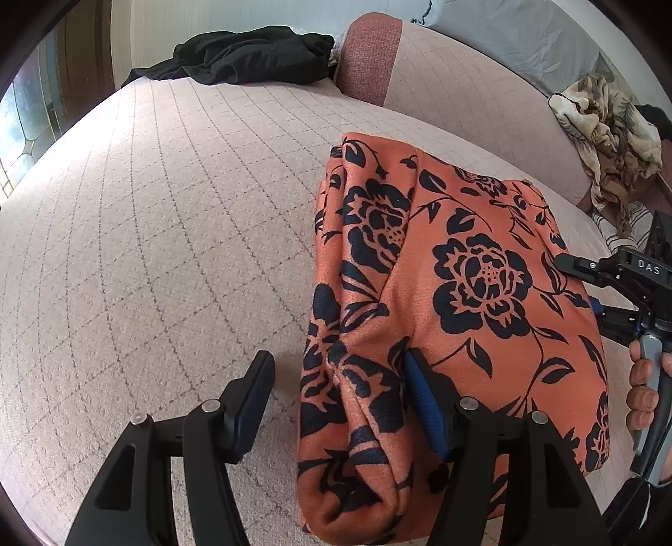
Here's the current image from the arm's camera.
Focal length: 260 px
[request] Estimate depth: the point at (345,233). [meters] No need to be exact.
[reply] 0.13 meters.
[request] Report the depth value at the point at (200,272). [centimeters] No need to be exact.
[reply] 14 centimeters.
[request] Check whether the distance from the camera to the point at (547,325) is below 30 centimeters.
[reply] Yes.
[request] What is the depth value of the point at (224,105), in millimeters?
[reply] 263 millimeters.
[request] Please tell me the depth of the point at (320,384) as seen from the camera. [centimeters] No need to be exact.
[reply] 10 centimeters.
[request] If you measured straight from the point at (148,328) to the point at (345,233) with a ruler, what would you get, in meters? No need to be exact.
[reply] 0.12 meters.
